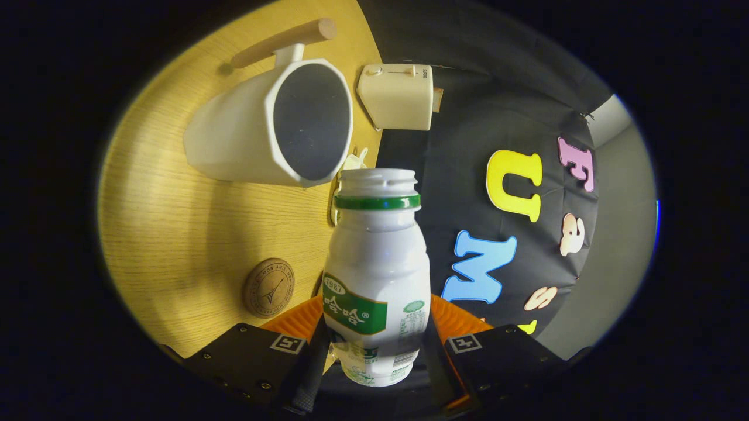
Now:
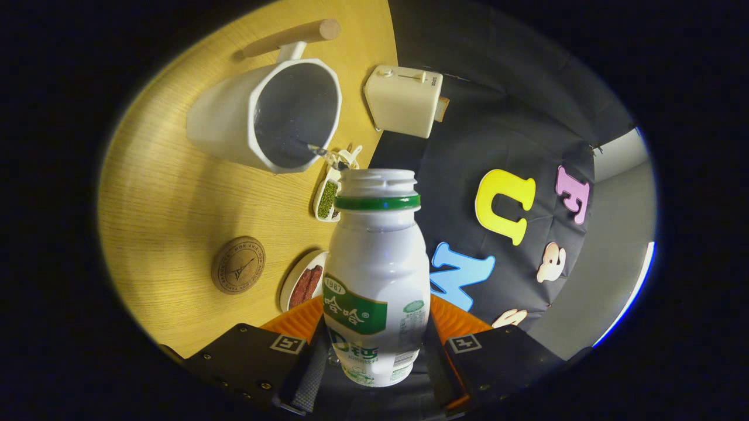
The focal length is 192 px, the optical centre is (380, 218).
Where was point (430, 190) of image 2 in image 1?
[439, 181]
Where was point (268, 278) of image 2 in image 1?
[300, 296]
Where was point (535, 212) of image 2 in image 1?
[545, 186]
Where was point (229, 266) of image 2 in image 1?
[260, 290]
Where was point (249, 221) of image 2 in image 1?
[272, 243]
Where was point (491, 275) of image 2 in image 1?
[515, 256]
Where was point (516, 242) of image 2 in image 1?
[533, 219]
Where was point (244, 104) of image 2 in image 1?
[257, 114]
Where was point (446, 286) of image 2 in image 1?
[472, 274]
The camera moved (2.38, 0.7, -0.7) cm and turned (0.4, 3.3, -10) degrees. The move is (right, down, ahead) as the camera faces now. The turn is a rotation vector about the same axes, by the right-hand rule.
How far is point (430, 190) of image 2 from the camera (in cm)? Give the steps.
In image 1: (439, 181)
Lens distortion: small
Corrected for the turn = (439, 181) rotated by (-0.4, -3.3, 10) degrees = (432, 193)
Parallax in y = 193 - 190 = 3 px, too small to triangulate
Depth ~ 77.1 cm
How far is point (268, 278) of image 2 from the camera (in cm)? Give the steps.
In image 1: (300, 296)
Lens distortion: too large to triangulate
Depth ~ 33.8 cm
